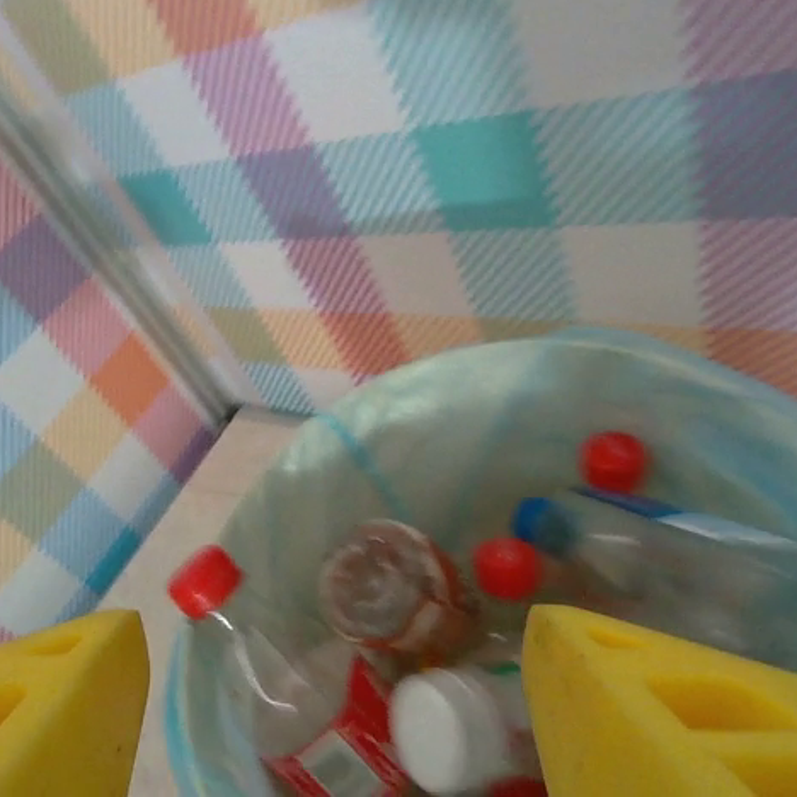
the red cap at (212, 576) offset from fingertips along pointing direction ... 15 cm
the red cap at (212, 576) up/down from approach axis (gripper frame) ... 12 cm down
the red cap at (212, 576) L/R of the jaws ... Left
